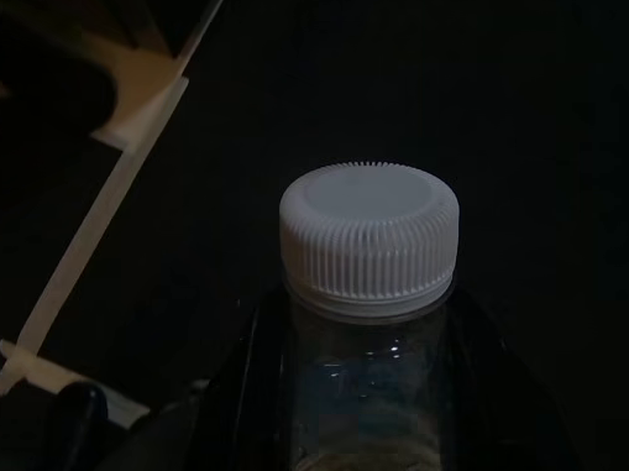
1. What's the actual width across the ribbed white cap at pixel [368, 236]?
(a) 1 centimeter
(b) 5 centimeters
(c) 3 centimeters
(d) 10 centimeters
(c) 3 centimeters
